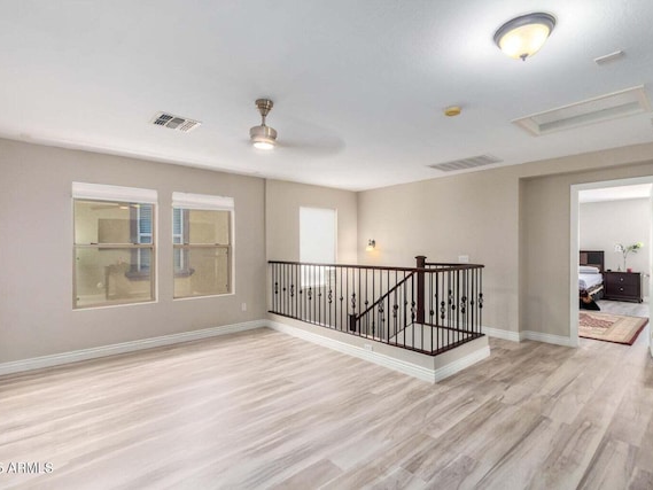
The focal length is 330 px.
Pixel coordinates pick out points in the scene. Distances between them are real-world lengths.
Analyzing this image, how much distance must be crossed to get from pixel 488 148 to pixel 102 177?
4.76 metres

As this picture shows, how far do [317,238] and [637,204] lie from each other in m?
8.25

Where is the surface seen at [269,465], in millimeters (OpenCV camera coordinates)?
(-362, 1402, 2135)

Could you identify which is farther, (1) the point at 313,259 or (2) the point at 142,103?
(1) the point at 313,259

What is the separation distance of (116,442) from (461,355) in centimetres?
328

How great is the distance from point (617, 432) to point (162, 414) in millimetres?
3532

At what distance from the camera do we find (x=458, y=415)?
2.67m

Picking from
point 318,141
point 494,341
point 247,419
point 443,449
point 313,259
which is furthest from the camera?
point 313,259

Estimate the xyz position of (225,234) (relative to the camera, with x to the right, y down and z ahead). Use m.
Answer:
(-1.61, -0.17, 5.39)

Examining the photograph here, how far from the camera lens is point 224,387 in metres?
3.29

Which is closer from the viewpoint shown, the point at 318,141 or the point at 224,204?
the point at 318,141

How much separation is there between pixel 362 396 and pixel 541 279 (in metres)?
3.36

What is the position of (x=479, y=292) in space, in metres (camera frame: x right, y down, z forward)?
(2.30, 0.71, 4.92)

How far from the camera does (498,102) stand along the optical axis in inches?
104

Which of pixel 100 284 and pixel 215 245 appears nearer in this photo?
pixel 100 284

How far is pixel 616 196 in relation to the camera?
799 centimetres

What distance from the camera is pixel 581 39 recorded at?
1.80 metres

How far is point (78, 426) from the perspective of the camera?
264 centimetres

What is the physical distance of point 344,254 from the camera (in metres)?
6.94

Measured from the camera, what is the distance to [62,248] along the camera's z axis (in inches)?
159

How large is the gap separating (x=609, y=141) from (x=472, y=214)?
1912 mm

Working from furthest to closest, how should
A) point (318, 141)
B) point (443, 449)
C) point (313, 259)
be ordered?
point (313, 259) > point (318, 141) > point (443, 449)

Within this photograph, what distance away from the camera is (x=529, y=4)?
5.06 ft
